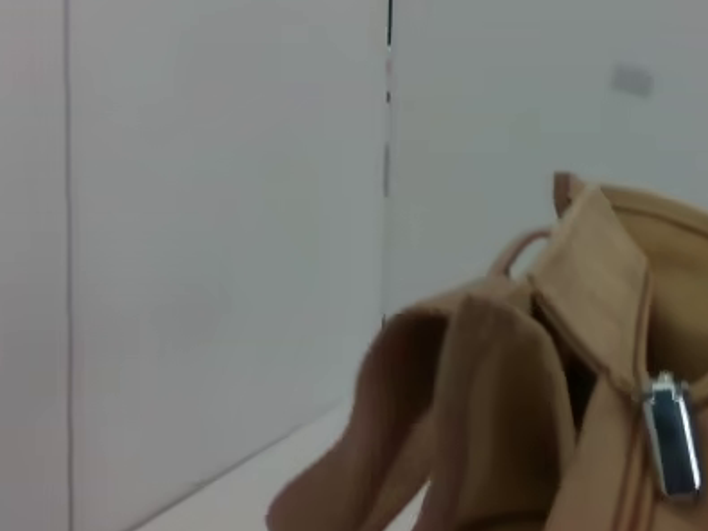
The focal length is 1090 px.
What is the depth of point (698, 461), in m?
0.240
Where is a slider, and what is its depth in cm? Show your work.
Position in the image: (667, 440)
Edge pixels: (648, 441), (694, 432)
Apparent size = √((694 - 648)² + (441 - 432)²) = 47 px
Physical size ≈ 1.0 cm
Depth = focal length · physical size / apparent size = 1090 · 1.0 / 47 = 23.2 cm
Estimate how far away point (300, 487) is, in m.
0.322
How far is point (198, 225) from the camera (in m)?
0.717
